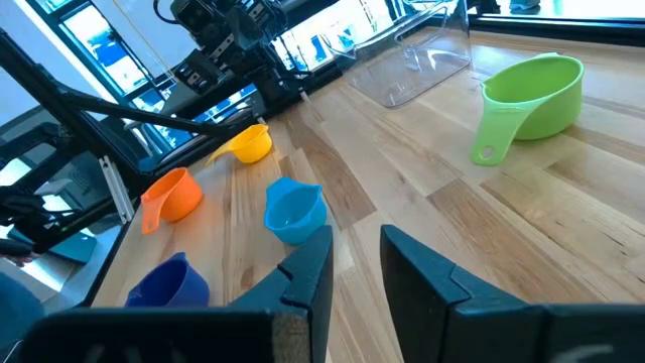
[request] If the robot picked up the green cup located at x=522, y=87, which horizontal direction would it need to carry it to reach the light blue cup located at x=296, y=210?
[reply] left
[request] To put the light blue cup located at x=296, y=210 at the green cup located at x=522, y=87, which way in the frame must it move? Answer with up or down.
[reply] up
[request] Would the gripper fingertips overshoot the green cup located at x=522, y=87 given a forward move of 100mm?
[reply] No
